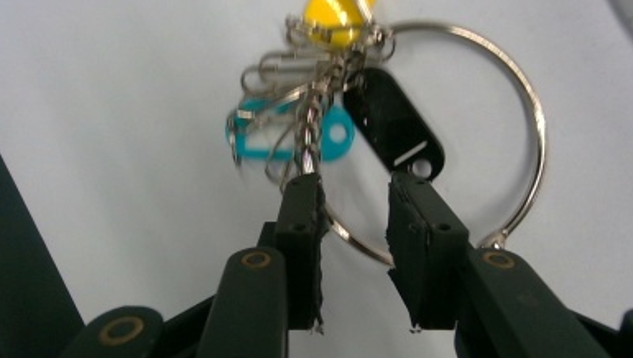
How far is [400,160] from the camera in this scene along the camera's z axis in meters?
0.130

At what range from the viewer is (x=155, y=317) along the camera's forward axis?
6.0 cm

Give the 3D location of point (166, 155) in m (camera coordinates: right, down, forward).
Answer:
(-0.059, -0.009, 0.142)

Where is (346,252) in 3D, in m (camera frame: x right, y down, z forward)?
(0.012, 0.028, 0.138)

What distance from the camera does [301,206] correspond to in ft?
0.278

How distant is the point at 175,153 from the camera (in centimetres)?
14.2

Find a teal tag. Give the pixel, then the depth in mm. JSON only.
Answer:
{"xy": [334, 148], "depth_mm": 135}

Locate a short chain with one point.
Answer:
(309, 137)

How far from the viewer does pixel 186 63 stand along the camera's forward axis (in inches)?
5.51

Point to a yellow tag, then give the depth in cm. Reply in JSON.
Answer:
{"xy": [339, 5], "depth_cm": 13.0}

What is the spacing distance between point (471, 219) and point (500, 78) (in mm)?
54

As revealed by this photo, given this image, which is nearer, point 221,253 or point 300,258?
point 300,258

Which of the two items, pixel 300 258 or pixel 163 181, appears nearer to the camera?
pixel 300 258

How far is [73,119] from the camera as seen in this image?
144 mm

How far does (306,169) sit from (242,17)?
2.63 inches

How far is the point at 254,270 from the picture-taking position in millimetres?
69

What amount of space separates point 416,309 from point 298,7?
0.115 meters

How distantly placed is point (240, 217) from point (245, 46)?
0.217 feet

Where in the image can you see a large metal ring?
(520, 125)

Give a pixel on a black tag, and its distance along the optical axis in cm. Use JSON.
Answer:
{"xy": [397, 122], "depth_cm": 12.7}

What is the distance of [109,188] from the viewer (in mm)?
144
